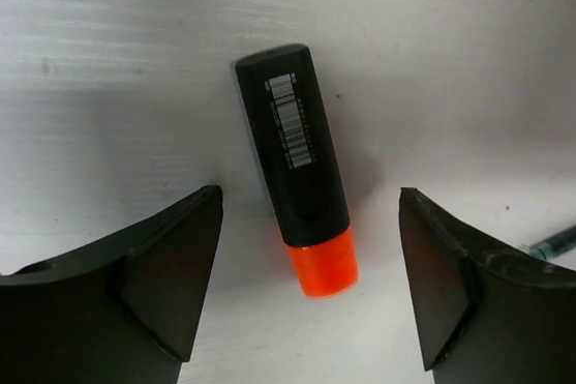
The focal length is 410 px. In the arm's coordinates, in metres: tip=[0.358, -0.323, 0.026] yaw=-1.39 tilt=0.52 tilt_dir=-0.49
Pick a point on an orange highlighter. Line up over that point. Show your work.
Orange highlighter: pixel (276, 78)
Going straight down, the gripper lands at: (308, 195)
Offset right in the picture ≈ -0.010 m
Offset up in the picture ≈ 0.046 m
Picture right, in the arm's axes = (cos(yaw), sin(yaw)) = (cos(-1.39), sin(-1.39)) = (0.180, -0.984)
Picture up, in the arm's axes = (-sin(yaw), cos(yaw)) = (0.984, 0.180)
Move = offset right × picture right + offset up × picture up = -0.010 × (0.180, -0.984) + 0.046 × (0.984, 0.180) = (0.043, 0.018) m
Target = tip + move = (0.358, -0.323) + (0.043, 0.018) = (0.401, -0.305) m
Length of the move = √(0.043² + 0.018²) = 0.047 m
Lined up already (within 0.02 m)? 0.047 ≥ 0.02, so no
